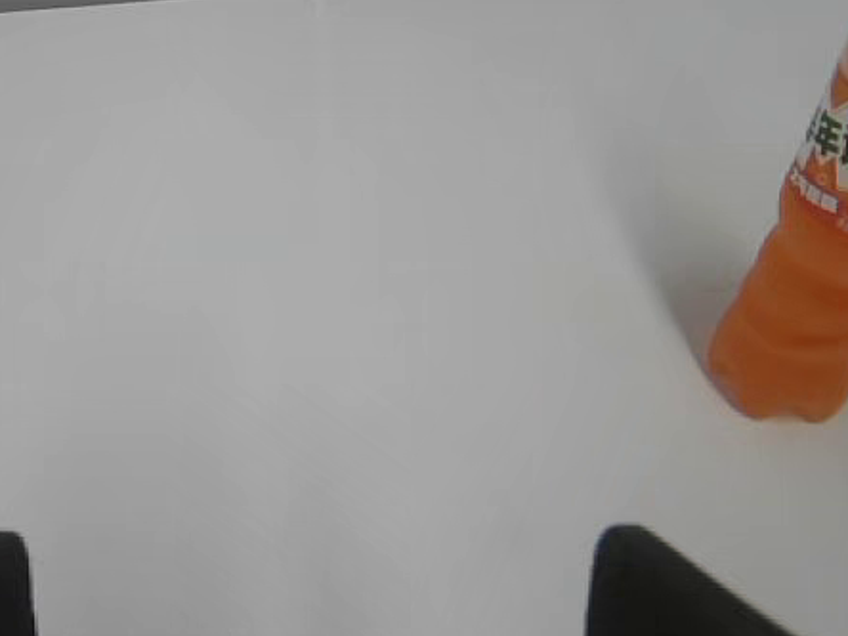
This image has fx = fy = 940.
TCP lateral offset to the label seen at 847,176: right 18.6 cm
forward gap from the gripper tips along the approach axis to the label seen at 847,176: 22.2 cm
